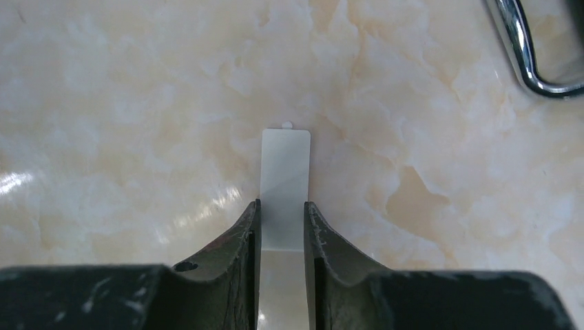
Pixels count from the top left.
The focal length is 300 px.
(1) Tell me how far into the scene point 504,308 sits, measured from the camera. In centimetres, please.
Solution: 3.2 centimetres
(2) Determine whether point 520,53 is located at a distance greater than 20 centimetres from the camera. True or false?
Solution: false
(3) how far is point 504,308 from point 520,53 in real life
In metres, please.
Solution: 0.158 metres
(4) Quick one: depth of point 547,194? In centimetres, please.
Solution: 15.4 centimetres
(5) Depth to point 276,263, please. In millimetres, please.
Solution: 154 millimetres
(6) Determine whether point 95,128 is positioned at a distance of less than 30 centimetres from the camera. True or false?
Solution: true
